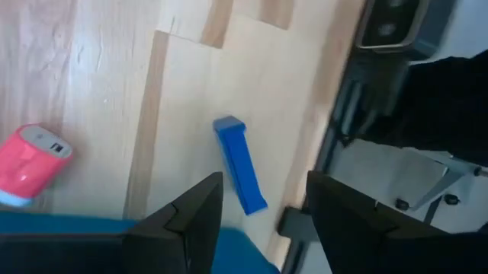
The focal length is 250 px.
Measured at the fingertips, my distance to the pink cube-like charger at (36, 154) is 122 mm.
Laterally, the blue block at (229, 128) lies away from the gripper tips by 20 mm left.
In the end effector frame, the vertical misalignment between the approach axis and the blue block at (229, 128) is 11 mm up.
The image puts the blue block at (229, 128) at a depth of 150 mm.
